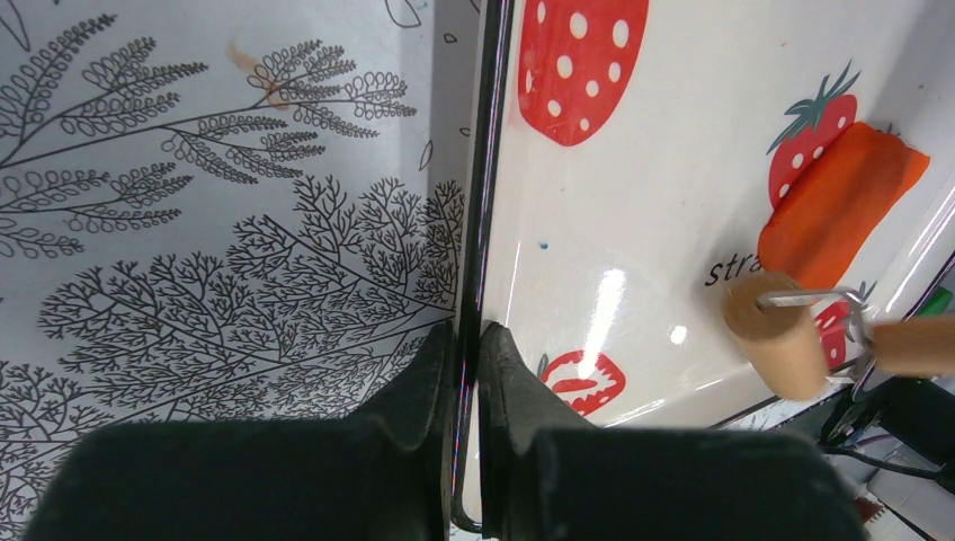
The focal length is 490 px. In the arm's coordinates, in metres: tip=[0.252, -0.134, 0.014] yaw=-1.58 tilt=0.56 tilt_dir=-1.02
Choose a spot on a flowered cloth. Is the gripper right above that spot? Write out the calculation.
Flowered cloth: at (225, 225)
Spot straight below the gripper: (465, 326)
Offset right in the image ≈ -0.056 m
Offset up in the image ≈ 0.050 m
Image right, in the arm's axes = (cos(yaw), sin(yaw)) = (cos(-1.58), sin(-1.58)) = (-0.009, -1.000)
Image up, in the arm's axes = (-sin(yaw), cos(yaw)) = (1.000, -0.009)
Move = offset right × image right + offset up × image up = -0.056 × (-0.009, -1.000) + 0.050 × (1.000, -0.009) = (0.051, 0.056) m
Goal = tip + move = (0.252, -0.134) + (0.051, 0.056) = (0.303, -0.078) m
Distance to move = √(0.051² + 0.056²) = 0.076 m
Lined up (within 0.02 m)? 0.076 ≥ 0.02, so no
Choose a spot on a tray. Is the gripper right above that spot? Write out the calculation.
Tray: at (630, 203)
Spot straight below the gripper: (465, 326)
Offset right in the image ≈ 0.061 m
Offset up in the image ≈ 0.031 m
Image right, in the arm's axes = (cos(yaw), sin(yaw)) = (cos(-1.58), sin(-1.58)) = (-0.009, -1.000)
Image up, in the arm's axes = (-sin(yaw), cos(yaw)) = (1.000, -0.009)
Move = offset right × image right + offset up × image up = 0.061 × (-0.009, -1.000) + 0.031 × (1.000, -0.009) = (0.030, -0.061) m
Goal = tip + move = (0.252, -0.134) + (0.030, -0.061) = (0.282, -0.195) m
Distance to move = √(0.030² + (-0.061)²) = 0.068 m
Lined up (within 0.02 m)? 0.068 ≥ 0.02, so no
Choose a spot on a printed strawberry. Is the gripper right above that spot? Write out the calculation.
Printed strawberry: at (829, 131)
Spot straight below the gripper: (465, 326)
Offset right in the image ≈ 0.161 m
Offset up in the image ≈ 0.040 m
Image right, in the arm's axes = (cos(yaw), sin(yaw)) = (cos(-1.58), sin(-1.58)) = (-0.009, -1.000)
Image up, in the arm's axes = (-sin(yaw), cos(yaw)) = (1.000, -0.009)
Move = offset right × image right + offset up × image up = 0.161 × (-0.009, -1.000) + 0.040 × (1.000, -0.009) = (0.039, -0.161) m
Goal = tip + move = (0.252, -0.134) + (0.039, -0.161) = (0.291, -0.295) m
Distance to move = √(0.039² + (-0.161)²) = 0.166 m
Lined up (within 0.02 m)? 0.166 ≥ 0.02, so no
